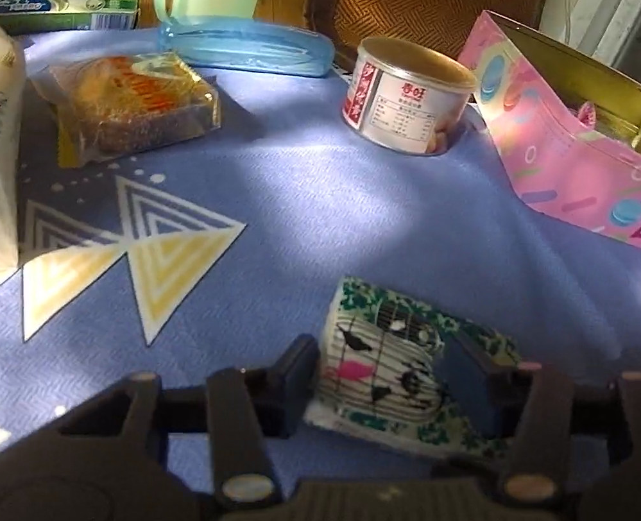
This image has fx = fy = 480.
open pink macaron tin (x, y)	(x=622, y=160)
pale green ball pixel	no pale green ball in this image
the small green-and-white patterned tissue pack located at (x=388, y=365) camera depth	14.9 cm
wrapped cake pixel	(x=135, y=102)
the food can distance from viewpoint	28.5 cm
